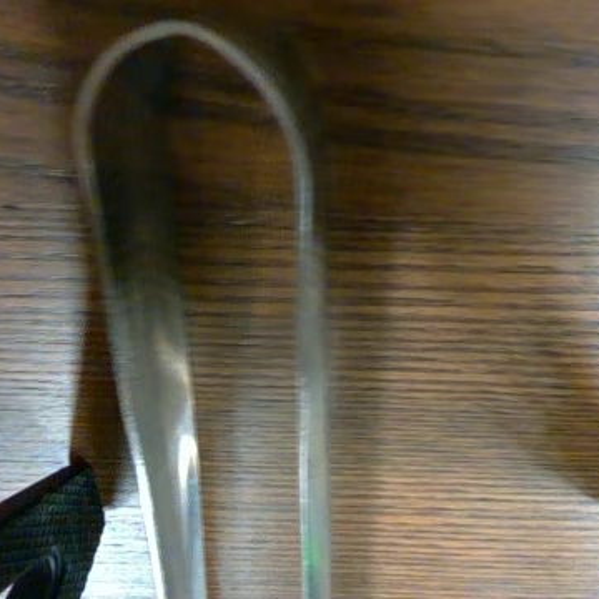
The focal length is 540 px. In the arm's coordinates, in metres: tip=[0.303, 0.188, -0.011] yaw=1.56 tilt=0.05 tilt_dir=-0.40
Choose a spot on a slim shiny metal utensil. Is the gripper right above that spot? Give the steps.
Slim shiny metal utensil: pixel (118, 123)
Spot straight below the gripper: (354, 483)
Gap right in the image ~ -0.030 m
Gap up in the image ~ 0.063 m
Image right, in the arm's axes = (cos(yaw), sin(yaw)) = (cos(1.56), sin(1.56)) = (0.011, 1.000)
Image up, in the arm's axes = (-sin(yaw), cos(yaw)) = (-1.000, 0.011)
Move = gap right * image right + gap up * image up = -0.030 * (0.011, 1.000) + 0.063 * (-1.000, 0.011) = (-0.063, -0.029) m
Target = tip + move = (0.303, 0.188) + (-0.063, -0.029) = (0.240, 0.159) m
Distance to move = sqrt((-0.063)**2 + (-0.029)**2) = 0.069 m
Lined up (within 0.02 m)? 0.069 >= 0.02, so no
